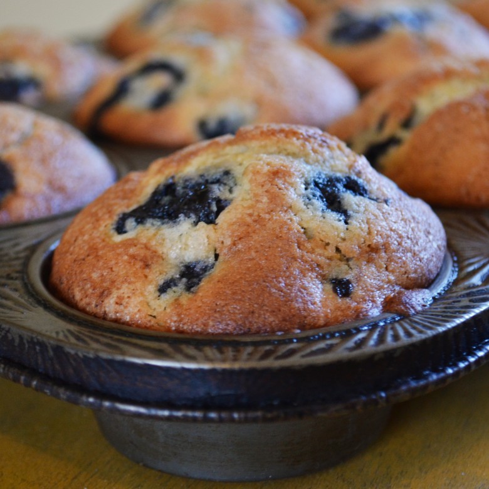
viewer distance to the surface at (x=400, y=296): 19.6 centimeters
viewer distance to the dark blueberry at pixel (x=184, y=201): 20.6 centimeters
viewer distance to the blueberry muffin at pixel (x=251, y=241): 19.6 centimeters
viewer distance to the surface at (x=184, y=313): 19.2 centimeters
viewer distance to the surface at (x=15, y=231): 23.6 centimeters
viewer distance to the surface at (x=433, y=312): 19.1 centimeters
